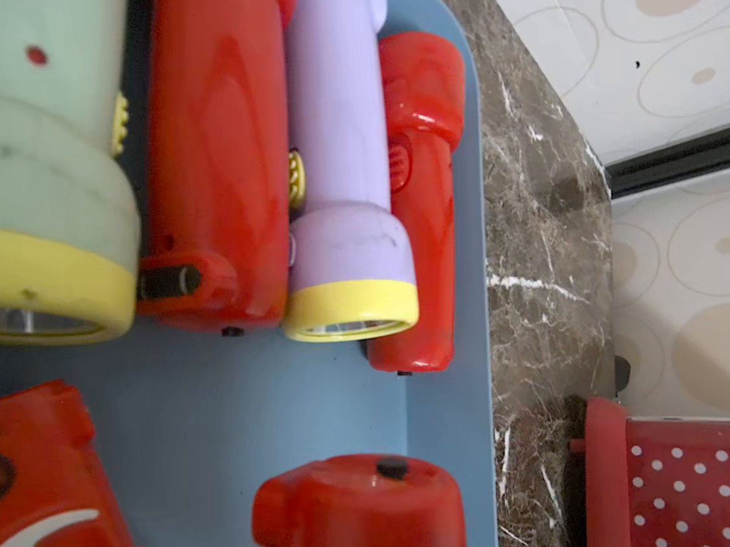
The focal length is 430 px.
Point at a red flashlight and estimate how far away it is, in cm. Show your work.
Position in the image: (422, 61)
Edge pixels: (410, 372), (424, 33)
Size in pixels = √((424 - 410)² + (372 - 33)²) = 339 px
Actual size ≈ 12.1 cm
Distance from the camera = focal length · actual size / size in pixels = 430 · 12.1 / 339 = 15.3 cm
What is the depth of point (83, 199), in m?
0.079
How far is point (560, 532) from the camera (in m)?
0.322
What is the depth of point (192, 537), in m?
0.128
